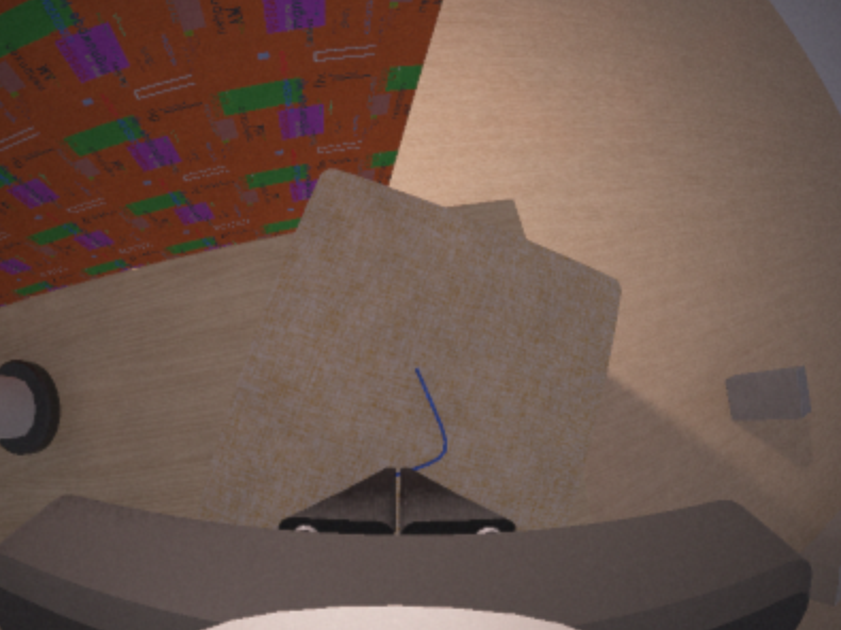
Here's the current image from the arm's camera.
Question: Give the horizontal offset in the image from the fingertips to pixel [171, 394]. (Unit: m)
Answer: left 0.195 m

Question: how far is the hand from pixel [431, 335] at the finger tips
(Unit: m)
Answer: 0.256 m

Question: What lateral offset do the fingertips have to make up to be aligned with pixel [333, 473]? (Unit: m)
Answer: left 0.054 m

